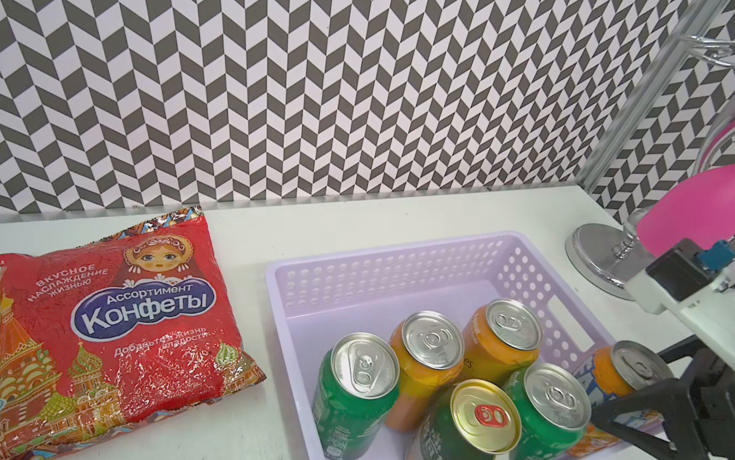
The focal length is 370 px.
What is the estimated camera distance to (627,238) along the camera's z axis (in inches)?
25.72

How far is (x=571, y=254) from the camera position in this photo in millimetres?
655

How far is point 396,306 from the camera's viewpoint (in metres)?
0.489

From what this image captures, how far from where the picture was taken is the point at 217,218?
53.5 centimetres

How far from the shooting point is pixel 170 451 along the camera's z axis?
302mm

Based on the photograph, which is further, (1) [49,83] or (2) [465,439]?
(1) [49,83]

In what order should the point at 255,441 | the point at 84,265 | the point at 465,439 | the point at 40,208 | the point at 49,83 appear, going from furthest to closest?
the point at 40,208 > the point at 49,83 > the point at 84,265 > the point at 255,441 > the point at 465,439

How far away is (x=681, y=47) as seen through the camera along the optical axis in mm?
736

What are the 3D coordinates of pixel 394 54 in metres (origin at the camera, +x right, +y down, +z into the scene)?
(0.034, -0.221, 0.546)

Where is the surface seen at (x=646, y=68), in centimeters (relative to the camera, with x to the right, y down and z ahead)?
(49.3, -26.7, 76.0)

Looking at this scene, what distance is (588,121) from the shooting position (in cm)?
79.0

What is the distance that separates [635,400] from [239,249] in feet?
1.442

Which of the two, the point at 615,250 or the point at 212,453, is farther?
the point at 615,250

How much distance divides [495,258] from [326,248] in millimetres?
237

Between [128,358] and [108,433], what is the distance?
5.8 cm

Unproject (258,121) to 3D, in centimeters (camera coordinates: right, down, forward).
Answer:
(-15.0, -13.6, 51.6)

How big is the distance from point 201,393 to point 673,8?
878mm

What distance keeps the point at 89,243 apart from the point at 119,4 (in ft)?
0.797

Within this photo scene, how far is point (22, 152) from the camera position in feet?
1.379

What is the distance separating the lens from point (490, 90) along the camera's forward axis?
65.0cm

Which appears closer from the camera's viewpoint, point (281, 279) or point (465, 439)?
point (465, 439)

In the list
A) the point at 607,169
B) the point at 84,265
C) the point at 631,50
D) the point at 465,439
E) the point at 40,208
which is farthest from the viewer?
the point at 607,169

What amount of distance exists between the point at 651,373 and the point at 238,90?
1.689 ft
